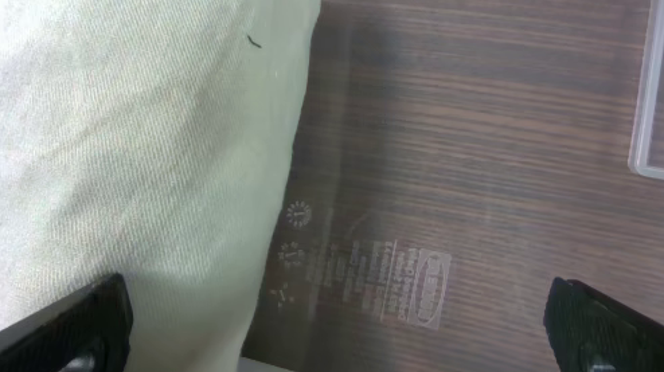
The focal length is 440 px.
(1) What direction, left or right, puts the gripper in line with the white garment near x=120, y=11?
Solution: Looks like left.
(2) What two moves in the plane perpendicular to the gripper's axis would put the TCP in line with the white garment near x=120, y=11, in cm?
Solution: Shift 5.6 cm left and 5.5 cm up.
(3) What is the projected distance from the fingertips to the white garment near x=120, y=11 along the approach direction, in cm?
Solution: 3.6 cm.
